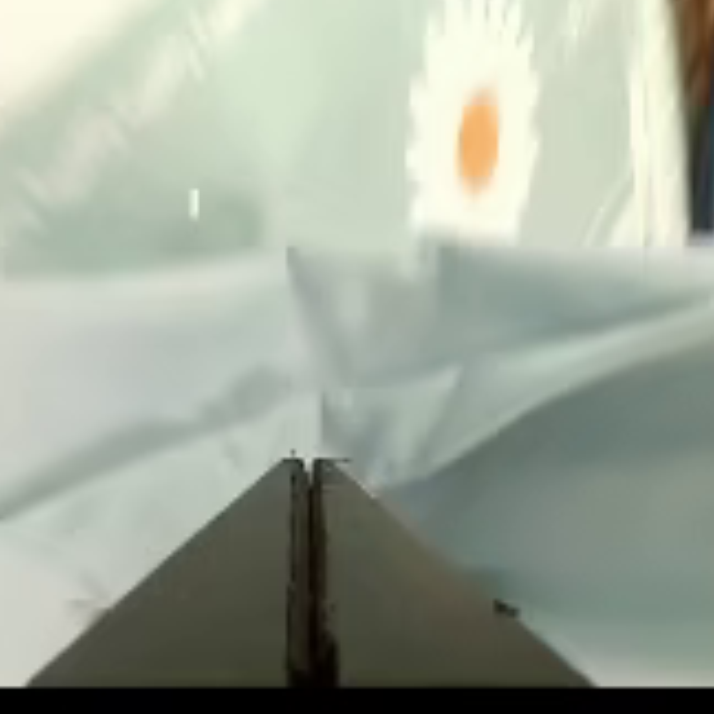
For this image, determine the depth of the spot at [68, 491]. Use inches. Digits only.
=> 11.3
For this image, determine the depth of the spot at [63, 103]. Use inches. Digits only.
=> 10.2
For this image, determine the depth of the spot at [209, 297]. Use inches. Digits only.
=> 12.6
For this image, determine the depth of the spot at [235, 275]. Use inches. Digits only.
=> 13.0
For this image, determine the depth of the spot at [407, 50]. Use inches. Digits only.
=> 15.3
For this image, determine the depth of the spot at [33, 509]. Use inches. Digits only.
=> 10.9
